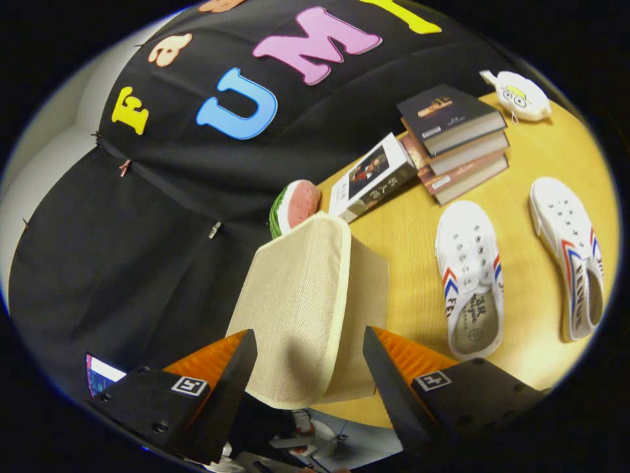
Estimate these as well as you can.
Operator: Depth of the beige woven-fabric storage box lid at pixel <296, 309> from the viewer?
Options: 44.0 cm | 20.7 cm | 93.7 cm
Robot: 20.7 cm
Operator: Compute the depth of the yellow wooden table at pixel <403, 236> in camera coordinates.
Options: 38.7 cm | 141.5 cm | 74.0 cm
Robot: 38.7 cm
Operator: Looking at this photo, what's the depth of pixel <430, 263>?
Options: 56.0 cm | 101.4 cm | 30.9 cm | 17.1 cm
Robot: 30.9 cm
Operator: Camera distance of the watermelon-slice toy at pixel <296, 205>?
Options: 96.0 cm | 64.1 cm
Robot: 64.1 cm
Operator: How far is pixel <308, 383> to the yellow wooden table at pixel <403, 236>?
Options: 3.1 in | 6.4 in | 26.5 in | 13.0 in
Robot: 13.0 in
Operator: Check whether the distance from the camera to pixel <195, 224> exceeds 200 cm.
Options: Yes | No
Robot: No
